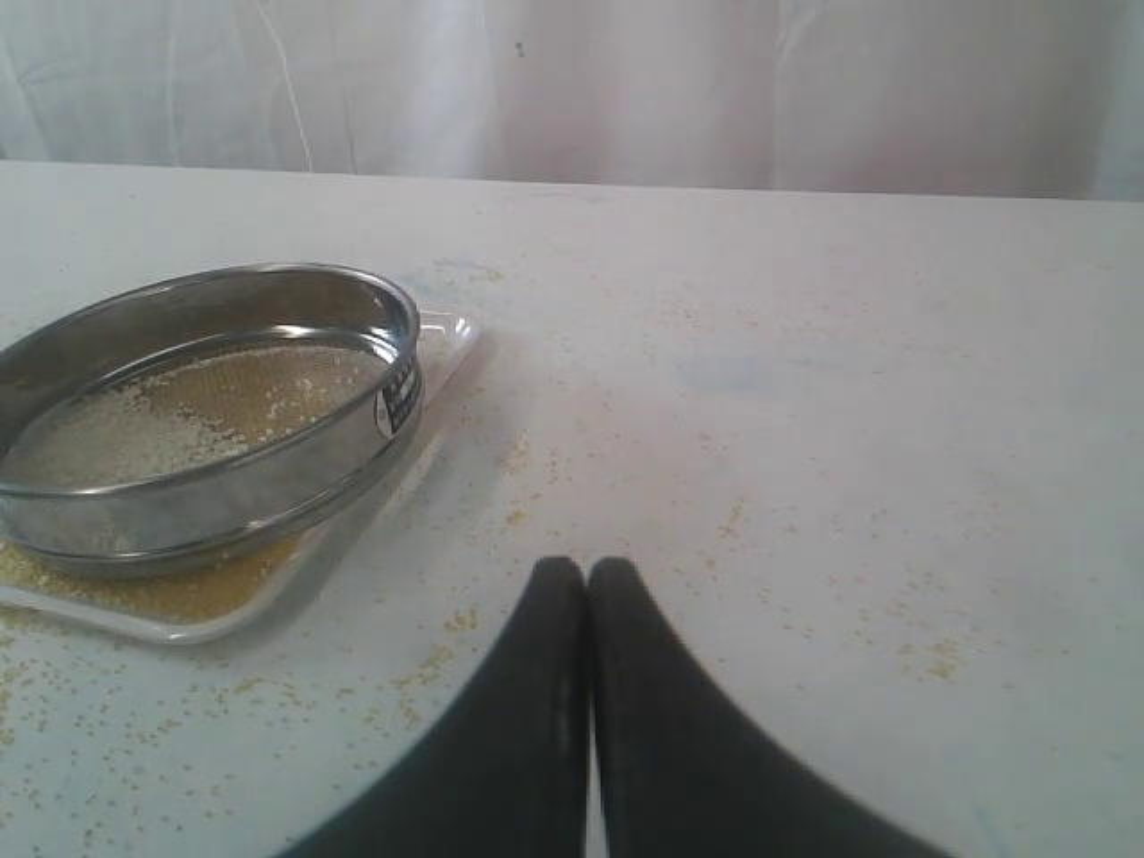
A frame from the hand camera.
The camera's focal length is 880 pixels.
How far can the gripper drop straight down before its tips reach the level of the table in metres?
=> 0.163 meters
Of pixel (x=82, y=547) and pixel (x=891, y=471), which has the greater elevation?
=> Pixel (x=82, y=547)
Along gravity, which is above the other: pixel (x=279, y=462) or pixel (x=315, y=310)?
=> Pixel (x=279, y=462)
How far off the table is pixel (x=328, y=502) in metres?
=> 0.017 meters
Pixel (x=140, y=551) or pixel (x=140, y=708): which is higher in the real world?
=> Pixel (x=140, y=551)
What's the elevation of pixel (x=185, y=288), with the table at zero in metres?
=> 0.048 meters
